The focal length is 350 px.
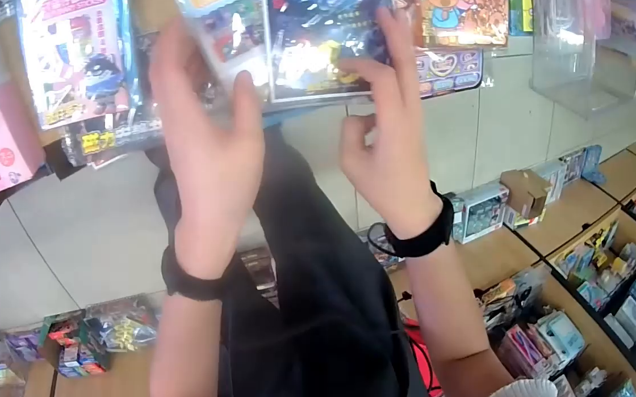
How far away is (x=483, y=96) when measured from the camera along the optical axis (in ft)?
4.33

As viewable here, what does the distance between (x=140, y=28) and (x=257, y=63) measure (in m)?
0.10

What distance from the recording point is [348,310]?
0.48 meters

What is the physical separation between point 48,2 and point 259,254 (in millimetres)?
1115

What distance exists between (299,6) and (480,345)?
347 mm

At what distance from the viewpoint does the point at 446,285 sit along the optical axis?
312mm

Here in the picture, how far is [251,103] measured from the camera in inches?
8.45

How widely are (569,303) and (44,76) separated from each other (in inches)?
76.21

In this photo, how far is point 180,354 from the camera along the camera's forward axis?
25.6 centimetres

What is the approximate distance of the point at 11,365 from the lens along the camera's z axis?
97.5cm

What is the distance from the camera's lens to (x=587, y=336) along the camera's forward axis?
1138 millimetres

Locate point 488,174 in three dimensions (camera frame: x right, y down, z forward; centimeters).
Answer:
(83.7, -12.0, 156.6)

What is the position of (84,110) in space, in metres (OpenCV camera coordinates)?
(-0.177, -0.070, 0.220)

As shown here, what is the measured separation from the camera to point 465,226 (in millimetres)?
1544

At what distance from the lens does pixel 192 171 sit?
0.671 ft

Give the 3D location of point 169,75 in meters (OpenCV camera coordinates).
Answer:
(-0.089, -0.076, 0.191)
